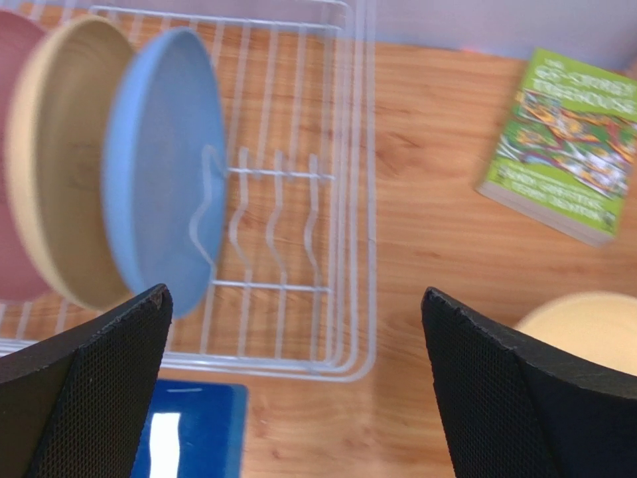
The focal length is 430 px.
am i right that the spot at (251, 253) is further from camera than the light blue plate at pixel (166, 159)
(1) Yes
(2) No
(1)

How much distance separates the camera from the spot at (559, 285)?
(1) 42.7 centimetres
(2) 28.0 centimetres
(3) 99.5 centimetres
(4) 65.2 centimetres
(1)

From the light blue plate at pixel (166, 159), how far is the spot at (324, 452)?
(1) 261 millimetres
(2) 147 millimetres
(1)

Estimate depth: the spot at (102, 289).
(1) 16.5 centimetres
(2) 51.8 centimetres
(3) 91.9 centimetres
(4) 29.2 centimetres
(4)

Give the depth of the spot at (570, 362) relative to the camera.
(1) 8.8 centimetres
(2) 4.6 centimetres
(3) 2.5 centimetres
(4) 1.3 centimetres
(1)

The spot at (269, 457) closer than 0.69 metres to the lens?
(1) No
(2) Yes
(2)

